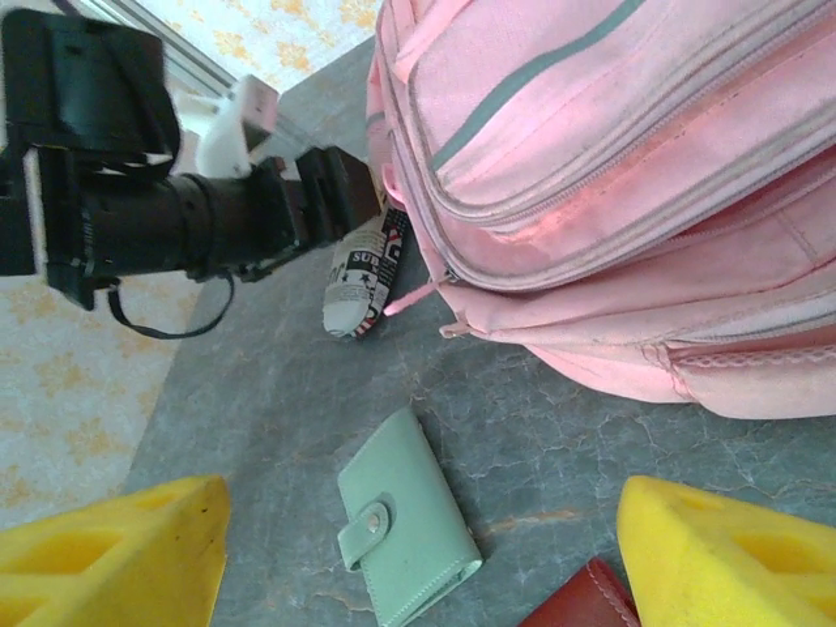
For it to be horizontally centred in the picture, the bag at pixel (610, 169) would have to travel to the left.
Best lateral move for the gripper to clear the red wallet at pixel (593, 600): left.
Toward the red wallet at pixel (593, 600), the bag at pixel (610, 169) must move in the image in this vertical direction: down.
